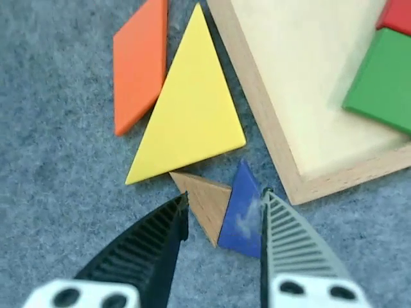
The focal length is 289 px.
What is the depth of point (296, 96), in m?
0.139
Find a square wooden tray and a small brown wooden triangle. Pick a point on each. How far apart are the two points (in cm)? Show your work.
Square wooden tray: at (261, 96), depth ≈ 13.9 cm
Small brown wooden triangle: at (204, 204), depth ≈ 15.2 cm
Difference across the image ≈ 6.0 cm
Depth difference = 15.2 − 13.9 = 1.3 cm
Straight-line distance = √(difference across the image² + depth difference²) = √(6.0² + 1.3²) = 6.1 cm
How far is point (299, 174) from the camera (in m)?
0.142
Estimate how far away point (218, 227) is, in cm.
15.3
